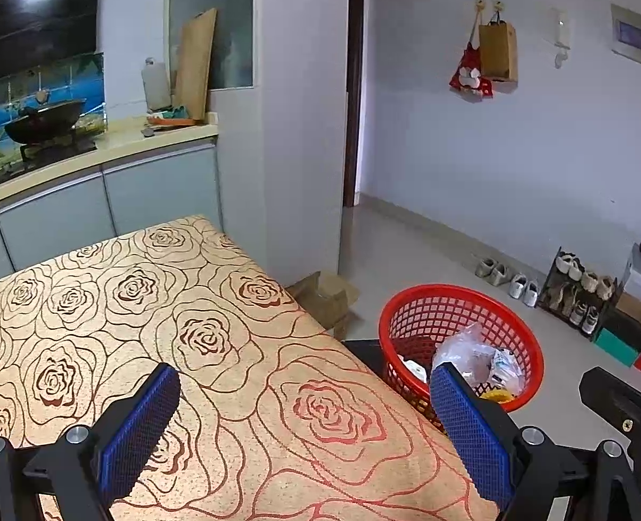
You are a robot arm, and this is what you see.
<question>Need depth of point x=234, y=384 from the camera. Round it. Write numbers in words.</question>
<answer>eleven inches</answer>
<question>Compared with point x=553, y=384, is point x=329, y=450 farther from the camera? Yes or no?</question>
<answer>no</answer>
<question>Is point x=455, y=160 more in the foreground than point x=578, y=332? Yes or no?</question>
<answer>no</answer>
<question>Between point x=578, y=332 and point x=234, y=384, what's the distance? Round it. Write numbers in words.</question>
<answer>sixty-nine inches</answer>
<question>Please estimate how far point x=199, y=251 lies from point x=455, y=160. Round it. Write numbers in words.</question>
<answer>seventy-one inches</answer>
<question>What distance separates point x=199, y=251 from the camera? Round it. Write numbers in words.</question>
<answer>eighteen inches</answer>
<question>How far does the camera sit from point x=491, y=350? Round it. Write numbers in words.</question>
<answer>thirteen inches</answer>
